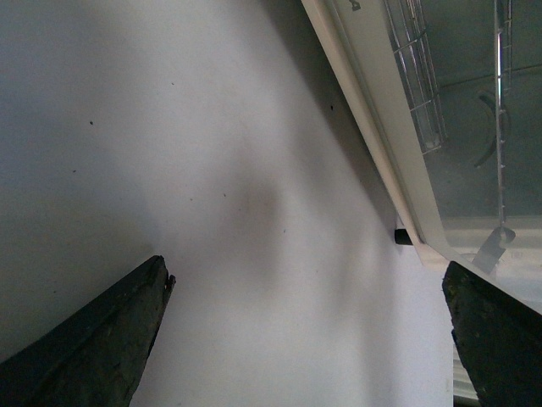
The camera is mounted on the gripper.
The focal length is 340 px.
* **sensor-to-white table at (212,128) distance:** 13.2 cm
* **true distance point (57,147) to the white table at (212,128):** 5.9 cm
* **foreground pick, point (57,147) vs point (212,286):** point (57,147)
* **point (28,315) depth estimate:** 7.8 cm
